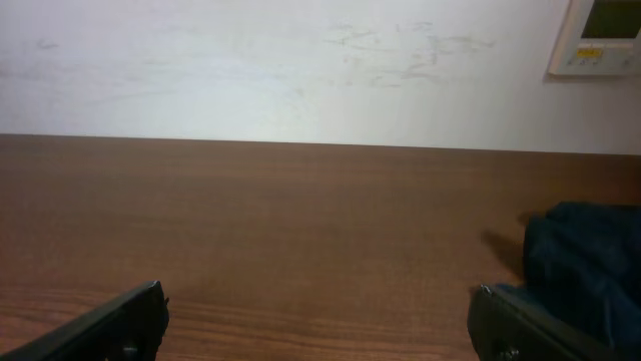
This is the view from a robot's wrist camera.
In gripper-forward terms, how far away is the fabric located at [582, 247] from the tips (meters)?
The fabric located at [582, 247]: 0.176 meters.
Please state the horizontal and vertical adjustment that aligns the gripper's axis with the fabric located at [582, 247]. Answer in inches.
Go 9.6 inches to the right and 4.3 inches down.
